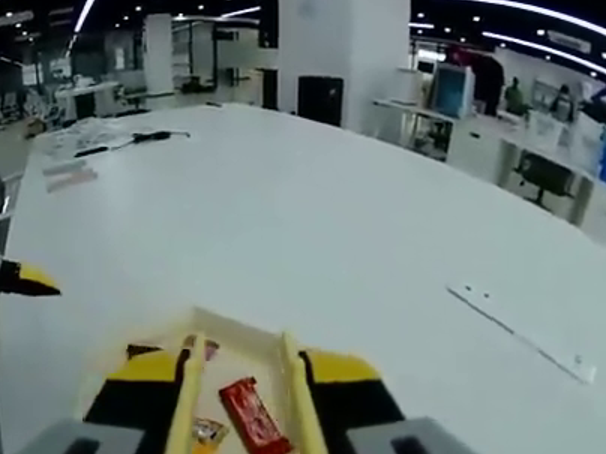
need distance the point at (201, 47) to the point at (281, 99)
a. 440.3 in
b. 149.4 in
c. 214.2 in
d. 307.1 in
b

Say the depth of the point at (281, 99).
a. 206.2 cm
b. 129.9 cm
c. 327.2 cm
c

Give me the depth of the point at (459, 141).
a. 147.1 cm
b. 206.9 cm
b

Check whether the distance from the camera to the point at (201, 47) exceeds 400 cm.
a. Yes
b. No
a

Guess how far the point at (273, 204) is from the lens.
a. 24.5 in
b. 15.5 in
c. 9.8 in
a

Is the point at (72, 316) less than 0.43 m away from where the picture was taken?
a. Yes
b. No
a

